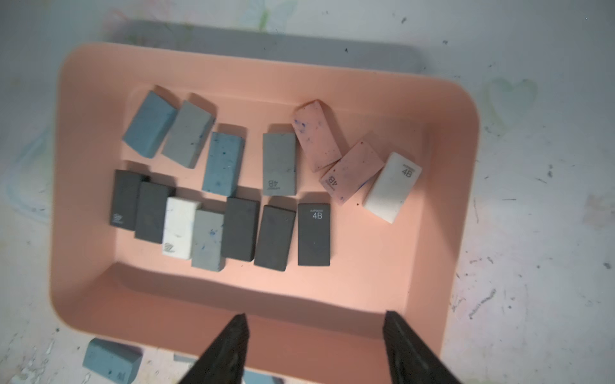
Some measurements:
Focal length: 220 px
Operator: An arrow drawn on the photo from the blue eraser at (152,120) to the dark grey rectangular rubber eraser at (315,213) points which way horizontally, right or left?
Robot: right
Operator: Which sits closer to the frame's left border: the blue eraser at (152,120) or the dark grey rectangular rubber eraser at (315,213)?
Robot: the blue eraser
